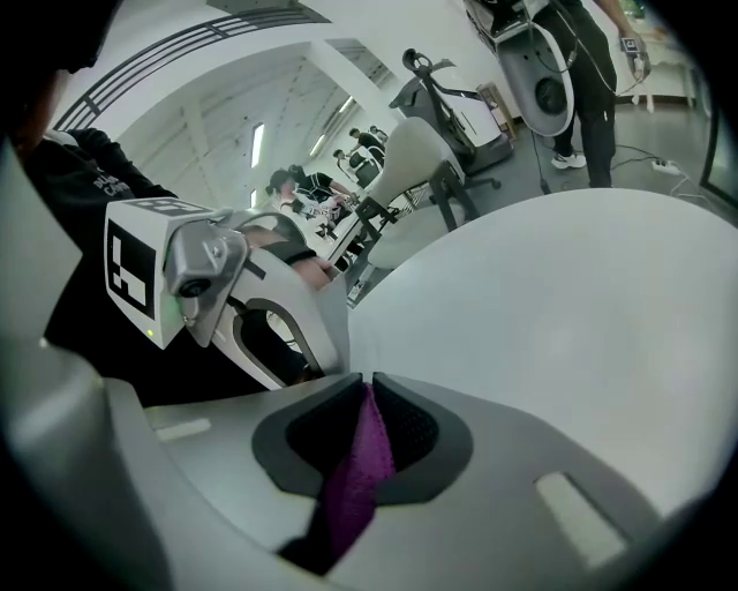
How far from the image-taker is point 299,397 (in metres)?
0.073

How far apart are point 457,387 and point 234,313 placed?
0.174m

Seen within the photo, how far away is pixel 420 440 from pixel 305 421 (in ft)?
0.166

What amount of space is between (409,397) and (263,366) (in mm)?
97

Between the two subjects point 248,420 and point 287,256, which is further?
point 287,256

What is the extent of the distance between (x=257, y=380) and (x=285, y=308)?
0.207 feet

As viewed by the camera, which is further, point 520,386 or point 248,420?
point 520,386

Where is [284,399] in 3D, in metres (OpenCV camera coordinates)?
(-0.040, 0.051, 0.068)

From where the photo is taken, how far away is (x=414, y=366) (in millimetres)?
169

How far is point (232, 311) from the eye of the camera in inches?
3.58

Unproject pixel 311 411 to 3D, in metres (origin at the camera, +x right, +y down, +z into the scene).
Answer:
(-0.025, 0.051, 0.063)

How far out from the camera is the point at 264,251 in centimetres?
8.6

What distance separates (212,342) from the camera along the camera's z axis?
0.307 feet

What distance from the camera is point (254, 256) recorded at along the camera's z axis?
8.5 cm

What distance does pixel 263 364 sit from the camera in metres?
0.106

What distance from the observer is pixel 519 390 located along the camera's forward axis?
3.53 inches

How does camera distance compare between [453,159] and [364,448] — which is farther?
[453,159]
